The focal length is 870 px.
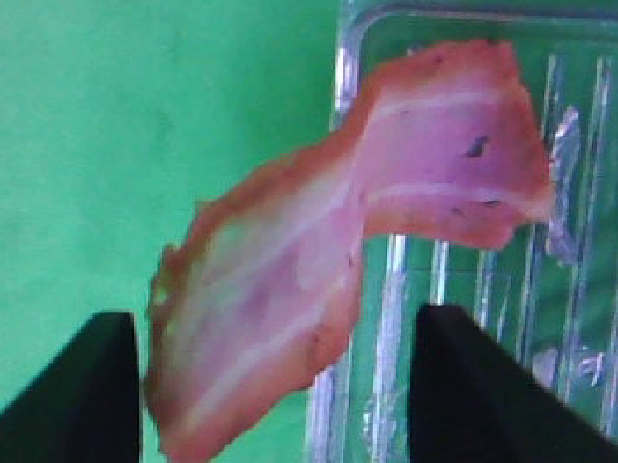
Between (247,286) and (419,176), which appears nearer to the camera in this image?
(247,286)

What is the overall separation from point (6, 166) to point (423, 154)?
0.346ft

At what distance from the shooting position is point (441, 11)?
20.2 cm

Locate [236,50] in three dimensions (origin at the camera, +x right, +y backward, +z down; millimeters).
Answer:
(-18, -209, -44)

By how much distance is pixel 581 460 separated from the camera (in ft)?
0.274

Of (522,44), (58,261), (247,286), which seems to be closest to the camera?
(247,286)

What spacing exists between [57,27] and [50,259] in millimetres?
60

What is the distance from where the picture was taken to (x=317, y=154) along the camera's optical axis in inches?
5.62

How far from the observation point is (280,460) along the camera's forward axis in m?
0.236

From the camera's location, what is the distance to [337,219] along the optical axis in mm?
150

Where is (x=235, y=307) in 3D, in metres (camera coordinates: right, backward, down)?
(-0.011, -0.133, 0.011)

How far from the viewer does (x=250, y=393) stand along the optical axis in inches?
5.60

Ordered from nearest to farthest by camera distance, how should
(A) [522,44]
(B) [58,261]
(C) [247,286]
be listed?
(C) [247,286] < (A) [522,44] < (B) [58,261]

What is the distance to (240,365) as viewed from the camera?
5.44 inches

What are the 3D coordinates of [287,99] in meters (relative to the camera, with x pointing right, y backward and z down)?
(-0.005, -0.211, -0.032)

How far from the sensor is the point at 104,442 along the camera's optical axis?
114 mm

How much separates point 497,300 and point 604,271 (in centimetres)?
2.6

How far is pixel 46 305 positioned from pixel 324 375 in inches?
2.94

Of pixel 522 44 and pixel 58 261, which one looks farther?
pixel 58 261

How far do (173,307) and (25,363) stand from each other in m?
0.125

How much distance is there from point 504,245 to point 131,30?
106 millimetres

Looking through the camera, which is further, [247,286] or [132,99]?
[132,99]

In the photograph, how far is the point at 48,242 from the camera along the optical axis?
0.734ft
